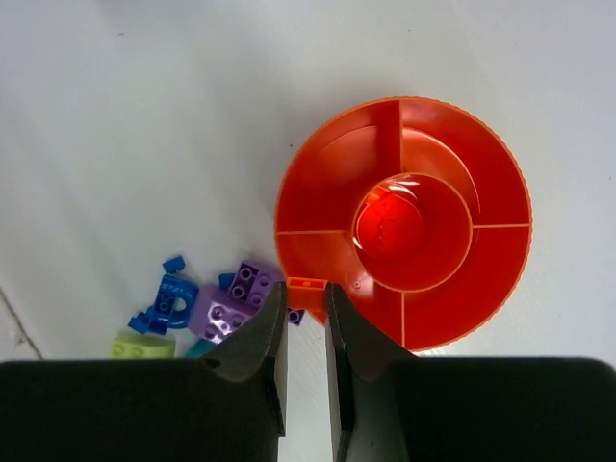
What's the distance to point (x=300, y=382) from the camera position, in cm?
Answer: Approx. 32.9 centimetres
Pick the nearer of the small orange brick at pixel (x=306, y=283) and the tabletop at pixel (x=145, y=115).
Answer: The small orange brick
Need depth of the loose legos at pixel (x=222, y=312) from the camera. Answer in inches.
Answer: Approx. 11.2 inches
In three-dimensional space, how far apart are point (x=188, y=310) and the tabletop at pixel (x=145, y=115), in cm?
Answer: Approx. 16.3 centimetres
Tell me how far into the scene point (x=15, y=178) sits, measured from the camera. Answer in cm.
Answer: Approx. 31.8 centimetres
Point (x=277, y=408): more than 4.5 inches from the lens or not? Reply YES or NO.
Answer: NO
